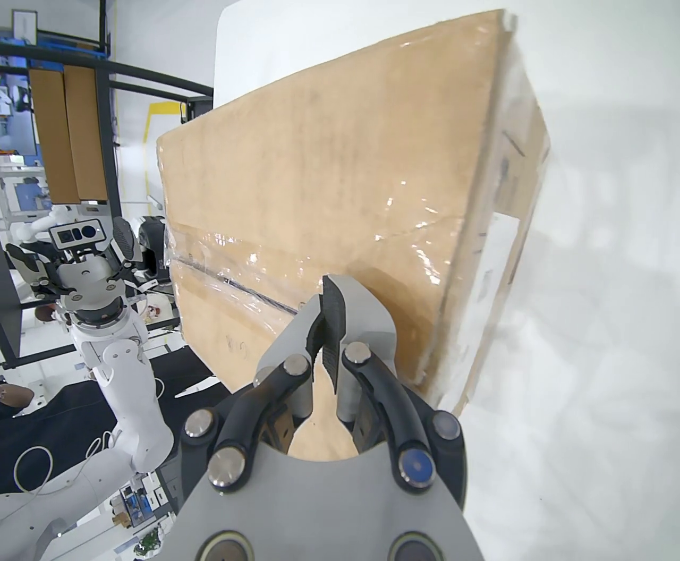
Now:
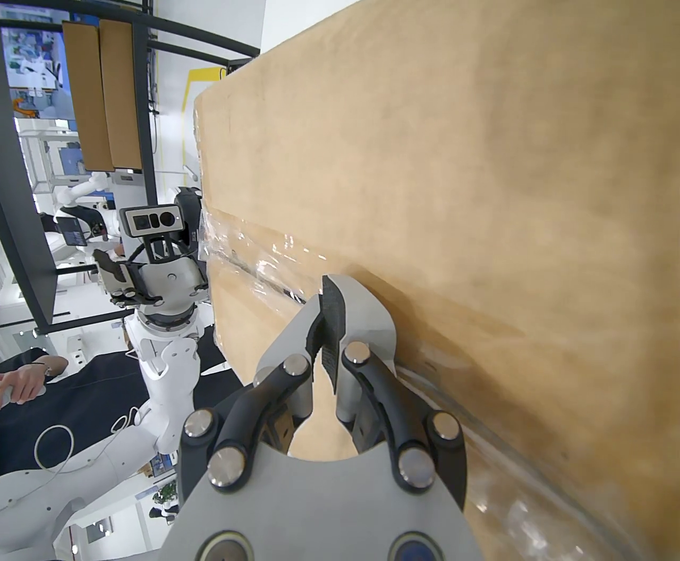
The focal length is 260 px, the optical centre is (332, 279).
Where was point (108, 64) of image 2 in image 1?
[72, 104]
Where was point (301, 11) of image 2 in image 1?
[246, 61]
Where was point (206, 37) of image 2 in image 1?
[166, 78]
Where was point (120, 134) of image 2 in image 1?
[85, 167]
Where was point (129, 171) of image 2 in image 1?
[94, 202]
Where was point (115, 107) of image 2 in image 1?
[80, 143]
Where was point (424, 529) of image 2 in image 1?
on the gripper
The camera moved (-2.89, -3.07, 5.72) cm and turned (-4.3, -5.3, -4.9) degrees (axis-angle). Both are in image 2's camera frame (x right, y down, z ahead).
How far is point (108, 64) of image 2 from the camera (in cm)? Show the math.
Match in image 1: (72, 104)
Lens distortion: too large to triangulate
Depth by eye ≈ 50.3 cm
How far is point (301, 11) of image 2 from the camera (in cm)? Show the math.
Match in image 1: (246, 61)
Lens distortion: too large to triangulate
Depth by eye ≈ 31.7 cm
